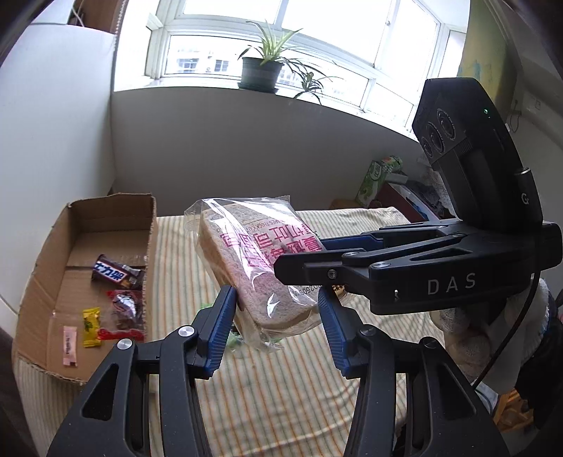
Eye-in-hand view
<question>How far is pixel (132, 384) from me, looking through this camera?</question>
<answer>About 4.5 centimetres</answer>
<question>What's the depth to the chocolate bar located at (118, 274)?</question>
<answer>About 21.0 centimetres</answer>
